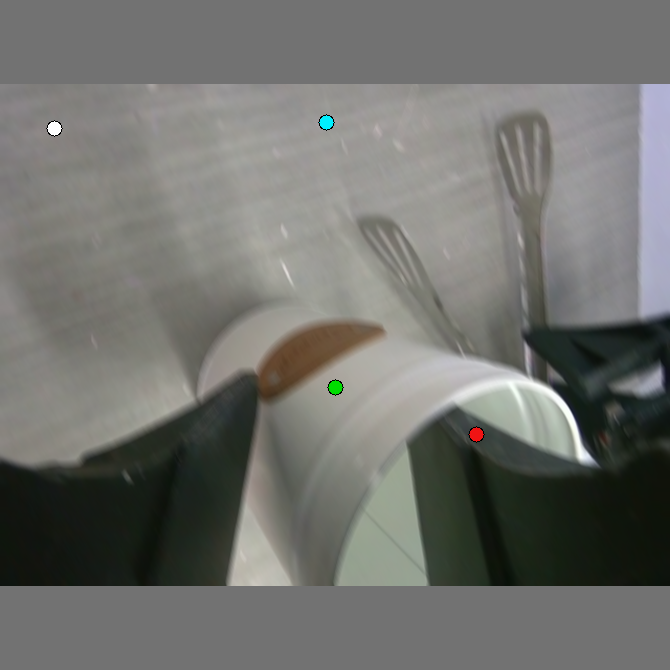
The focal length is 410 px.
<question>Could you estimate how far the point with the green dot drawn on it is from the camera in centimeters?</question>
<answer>12.2</answer>
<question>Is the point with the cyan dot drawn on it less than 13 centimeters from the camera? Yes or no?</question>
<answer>No.</answer>
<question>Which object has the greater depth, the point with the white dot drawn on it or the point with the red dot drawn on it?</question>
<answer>point with the white dot drawn on it</answer>
